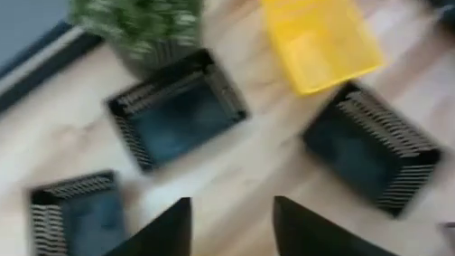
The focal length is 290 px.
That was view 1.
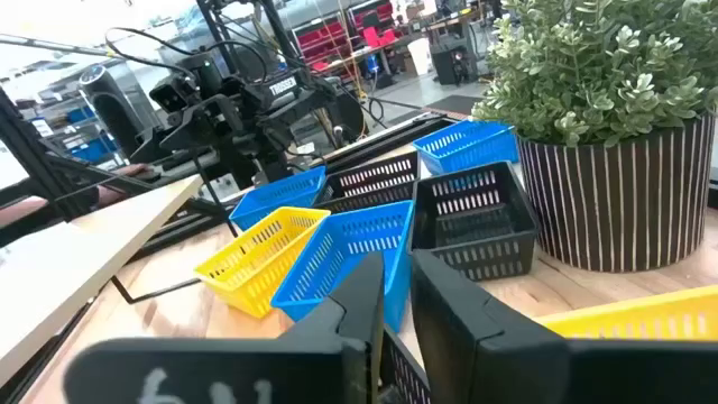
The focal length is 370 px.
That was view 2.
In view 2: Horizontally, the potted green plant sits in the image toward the right.
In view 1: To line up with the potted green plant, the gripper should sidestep left.
